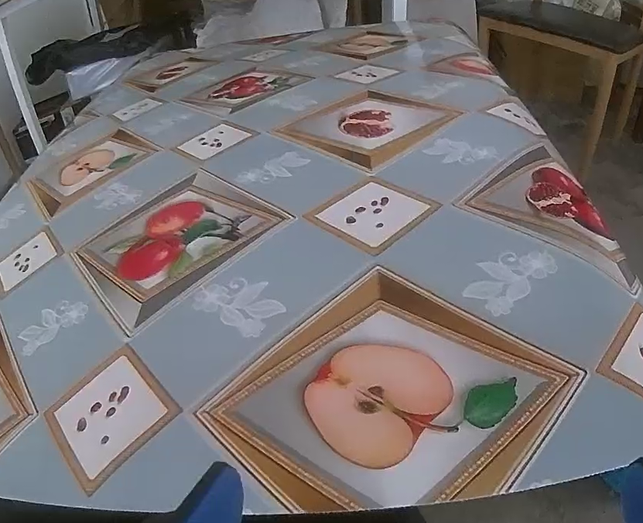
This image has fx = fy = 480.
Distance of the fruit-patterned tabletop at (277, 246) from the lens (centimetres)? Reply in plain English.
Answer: About 31.8 cm from the camera.
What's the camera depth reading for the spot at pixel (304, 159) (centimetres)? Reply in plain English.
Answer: Approximately 40.4 cm.
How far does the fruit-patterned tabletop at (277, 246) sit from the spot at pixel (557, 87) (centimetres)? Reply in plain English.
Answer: I'd say 164.7 cm.
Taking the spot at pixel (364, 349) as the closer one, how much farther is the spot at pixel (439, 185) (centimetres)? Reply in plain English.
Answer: Depth difference is 10.3 cm.
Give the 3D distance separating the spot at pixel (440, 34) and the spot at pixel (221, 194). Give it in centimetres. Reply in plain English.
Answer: Best guess: 49.6 cm.
